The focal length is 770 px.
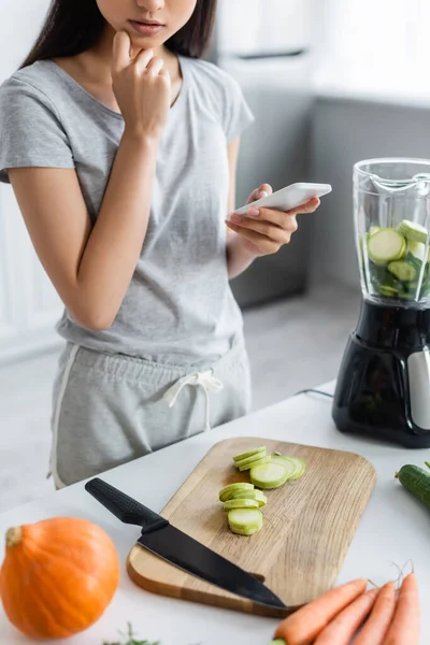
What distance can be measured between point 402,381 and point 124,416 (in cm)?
40

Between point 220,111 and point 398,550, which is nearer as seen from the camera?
point 398,550

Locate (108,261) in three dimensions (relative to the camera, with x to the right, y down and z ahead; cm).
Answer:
(-14, -8, 99)

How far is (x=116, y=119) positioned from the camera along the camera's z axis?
1.07 meters

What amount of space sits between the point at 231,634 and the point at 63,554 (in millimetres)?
172

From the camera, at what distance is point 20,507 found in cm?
88

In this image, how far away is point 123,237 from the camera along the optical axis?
992 millimetres

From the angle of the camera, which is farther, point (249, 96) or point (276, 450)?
point (249, 96)

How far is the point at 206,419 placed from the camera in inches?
45.6

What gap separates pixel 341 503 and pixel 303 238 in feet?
9.61

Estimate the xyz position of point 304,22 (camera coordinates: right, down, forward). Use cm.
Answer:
(40, -134, 343)

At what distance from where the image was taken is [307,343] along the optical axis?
3238 mm

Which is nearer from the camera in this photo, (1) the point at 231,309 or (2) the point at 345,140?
(1) the point at 231,309

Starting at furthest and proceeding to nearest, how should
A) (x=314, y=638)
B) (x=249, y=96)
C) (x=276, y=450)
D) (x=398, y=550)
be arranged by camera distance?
(x=249, y=96) > (x=276, y=450) > (x=398, y=550) > (x=314, y=638)

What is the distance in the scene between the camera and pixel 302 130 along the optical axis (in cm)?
359

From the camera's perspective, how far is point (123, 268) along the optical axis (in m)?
1.00

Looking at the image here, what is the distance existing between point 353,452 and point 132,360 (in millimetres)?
337

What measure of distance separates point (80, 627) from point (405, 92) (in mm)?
3098

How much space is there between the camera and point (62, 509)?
0.88m

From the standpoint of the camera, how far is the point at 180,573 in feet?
2.45

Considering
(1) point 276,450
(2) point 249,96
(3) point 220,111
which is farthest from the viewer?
(2) point 249,96

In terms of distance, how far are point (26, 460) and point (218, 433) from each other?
141 centimetres

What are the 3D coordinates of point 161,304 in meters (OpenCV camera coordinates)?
(-0.08, -0.03, 1.13)
